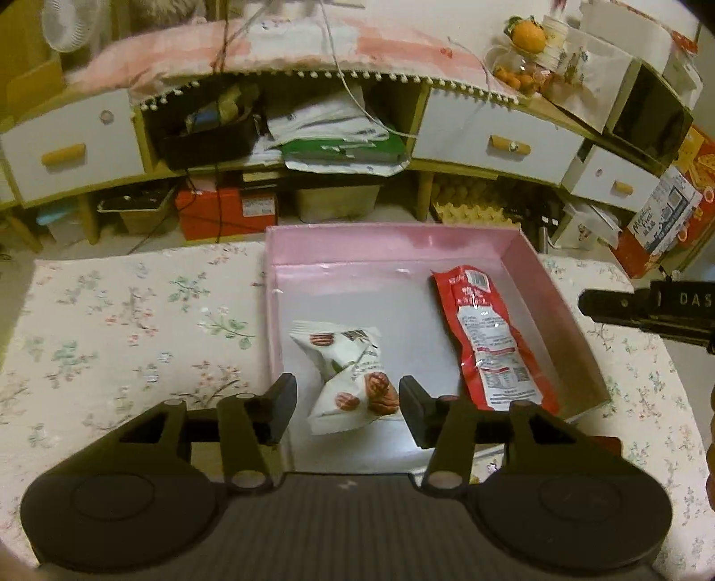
1. How far off is the point at [255, 127] from whoever took this picture, in centimeters?
About 56.0 cm
2. If I'm looking through this camera, how far away is the point at [147, 369], in centimeters?
About 20.9 cm
3. how much farther is the point at [381, 230] compared to the point at [459, 382]
Measure in centimeters.
About 3.9 cm
4. Is the point at [501, 326] less than 60 cm from the camera? (Y/N)
Y
5. For the log: distance between the point at [459, 382] and the point at [147, 369], in centimeters?
About 23.5 cm
6. Roughly how far is the point at [501, 326] from the point at [111, 325] in the actual scene, in centimeters?
About 33.2 cm
